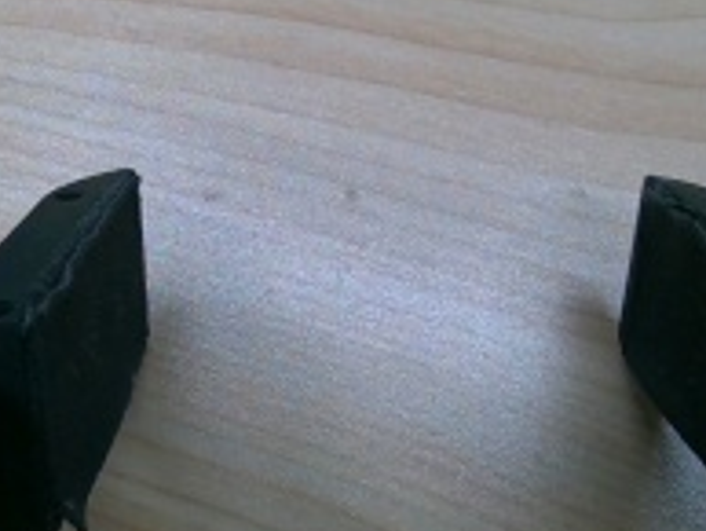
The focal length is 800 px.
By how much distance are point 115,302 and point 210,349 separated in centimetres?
2.5

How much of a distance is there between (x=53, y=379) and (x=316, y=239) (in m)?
0.052

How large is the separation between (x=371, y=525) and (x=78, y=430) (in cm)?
4.0

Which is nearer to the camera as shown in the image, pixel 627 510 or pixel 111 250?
pixel 111 250

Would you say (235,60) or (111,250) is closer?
(111,250)

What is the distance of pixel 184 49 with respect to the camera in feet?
0.409

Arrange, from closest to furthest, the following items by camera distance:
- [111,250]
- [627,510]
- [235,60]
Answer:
[111,250] < [627,510] < [235,60]

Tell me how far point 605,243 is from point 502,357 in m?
0.023

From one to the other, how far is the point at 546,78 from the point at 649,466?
0.195 feet

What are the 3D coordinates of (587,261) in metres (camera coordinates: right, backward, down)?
(0.032, -0.112, -0.001)

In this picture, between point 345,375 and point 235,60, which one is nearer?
point 345,375

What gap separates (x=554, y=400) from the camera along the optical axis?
10.4 centimetres

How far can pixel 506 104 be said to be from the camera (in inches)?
4.83

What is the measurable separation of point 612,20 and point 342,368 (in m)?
0.075

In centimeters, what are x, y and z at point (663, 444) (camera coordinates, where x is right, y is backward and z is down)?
(3.9, -10.2, 2.2)

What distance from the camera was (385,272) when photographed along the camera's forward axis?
110mm

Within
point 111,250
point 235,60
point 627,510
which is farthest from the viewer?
point 235,60

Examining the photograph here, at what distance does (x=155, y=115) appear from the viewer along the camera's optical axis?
0.391ft

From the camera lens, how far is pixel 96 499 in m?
0.096

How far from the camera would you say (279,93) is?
122mm

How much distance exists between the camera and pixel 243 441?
0.328 ft

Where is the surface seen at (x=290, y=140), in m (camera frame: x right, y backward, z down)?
(-0.009, -0.118, -0.019)

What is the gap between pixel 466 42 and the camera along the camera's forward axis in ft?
0.419
